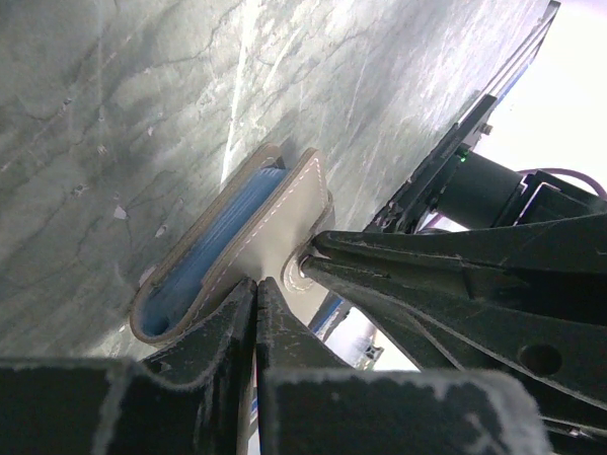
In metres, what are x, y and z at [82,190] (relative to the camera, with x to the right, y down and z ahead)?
(-0.046, -0.008, 0.089)

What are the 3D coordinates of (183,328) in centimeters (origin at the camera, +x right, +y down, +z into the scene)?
(-3.5, 3.0, 12.7)

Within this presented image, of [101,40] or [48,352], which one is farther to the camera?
[48,352]

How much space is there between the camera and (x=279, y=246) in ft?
0.494

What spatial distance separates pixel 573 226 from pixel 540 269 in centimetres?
1.5

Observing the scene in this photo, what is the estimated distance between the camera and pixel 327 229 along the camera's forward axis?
0.599 ft

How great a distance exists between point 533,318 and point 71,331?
0.406 ft

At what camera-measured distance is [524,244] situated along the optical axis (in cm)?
13.3

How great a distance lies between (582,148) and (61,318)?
27.46 inches

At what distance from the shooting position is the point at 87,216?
3.68 inches

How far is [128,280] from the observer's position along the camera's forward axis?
117 millimetres

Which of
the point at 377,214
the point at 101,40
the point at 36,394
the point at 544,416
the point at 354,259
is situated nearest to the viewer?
the point at 36,394

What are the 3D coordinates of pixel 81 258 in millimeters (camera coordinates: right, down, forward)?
(-52, 7, 98)

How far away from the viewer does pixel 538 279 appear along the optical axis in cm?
12.9

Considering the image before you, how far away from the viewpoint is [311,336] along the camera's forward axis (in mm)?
92

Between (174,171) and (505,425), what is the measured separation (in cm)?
9.6

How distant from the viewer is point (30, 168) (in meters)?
0.076

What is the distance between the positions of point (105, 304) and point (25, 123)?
0.058m

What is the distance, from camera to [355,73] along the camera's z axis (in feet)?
0.554

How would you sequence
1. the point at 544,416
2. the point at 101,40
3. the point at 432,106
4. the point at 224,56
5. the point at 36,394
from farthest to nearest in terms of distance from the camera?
the point at 432,106
the point at 544,416
the point at 224,56
the point at 101,40
the point at 36,394

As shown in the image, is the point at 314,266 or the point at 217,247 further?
the point at 314,266

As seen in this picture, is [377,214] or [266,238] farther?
[377,214]
